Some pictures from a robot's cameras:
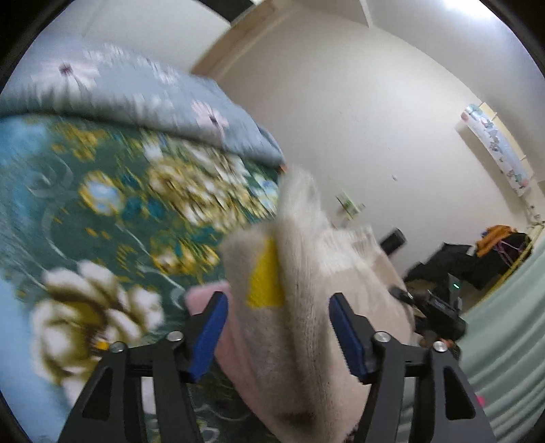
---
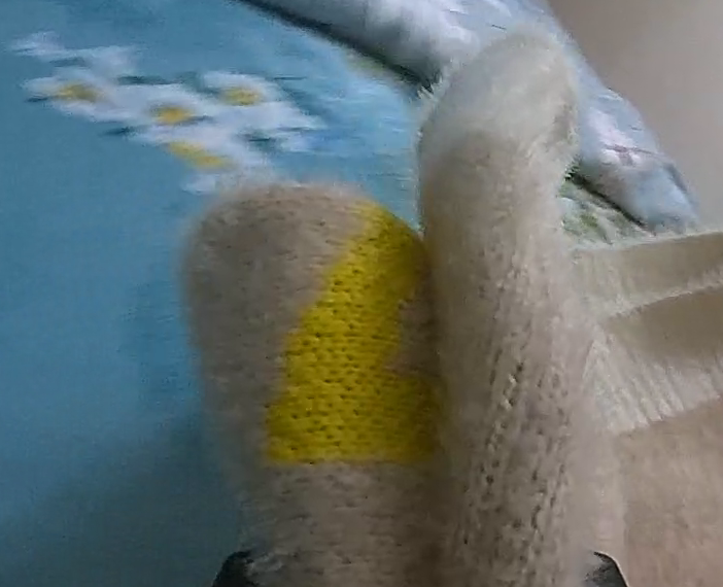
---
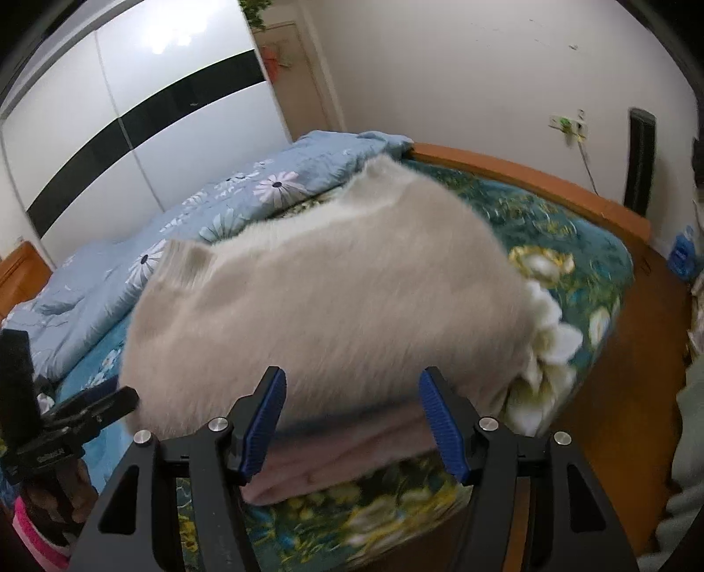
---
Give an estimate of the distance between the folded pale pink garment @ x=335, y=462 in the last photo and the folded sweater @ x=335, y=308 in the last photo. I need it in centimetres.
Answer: 14.5
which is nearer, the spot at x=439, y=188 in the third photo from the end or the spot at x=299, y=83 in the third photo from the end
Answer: spot at x=439, y=188 in the third photo from the end
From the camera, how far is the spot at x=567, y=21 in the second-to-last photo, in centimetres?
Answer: 274.9
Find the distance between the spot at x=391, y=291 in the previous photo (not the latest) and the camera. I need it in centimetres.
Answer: 10.4
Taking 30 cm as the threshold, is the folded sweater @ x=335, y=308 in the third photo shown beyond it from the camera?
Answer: no
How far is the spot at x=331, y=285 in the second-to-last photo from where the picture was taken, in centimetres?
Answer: 10.4
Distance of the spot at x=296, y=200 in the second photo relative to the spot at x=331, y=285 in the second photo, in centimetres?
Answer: 1.8
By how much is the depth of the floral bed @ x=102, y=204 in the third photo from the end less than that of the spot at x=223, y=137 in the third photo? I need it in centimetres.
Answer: 119.8
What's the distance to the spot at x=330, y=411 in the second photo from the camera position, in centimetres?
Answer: 9.6
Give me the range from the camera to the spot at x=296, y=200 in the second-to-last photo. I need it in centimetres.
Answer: 11.2
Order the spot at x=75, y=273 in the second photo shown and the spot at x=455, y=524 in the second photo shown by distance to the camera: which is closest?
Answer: spot at x=455, y=524 in the second photo shown
